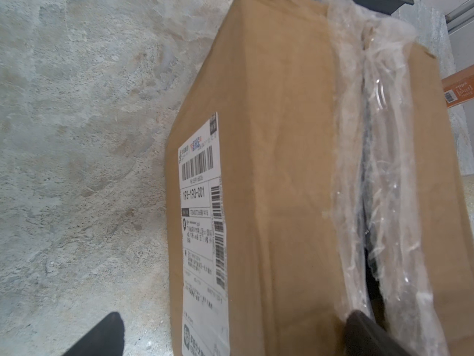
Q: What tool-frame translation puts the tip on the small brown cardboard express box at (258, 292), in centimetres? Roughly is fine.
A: Right: 1 centimeter / up: 3 centimeters / back: 1 centimeter.
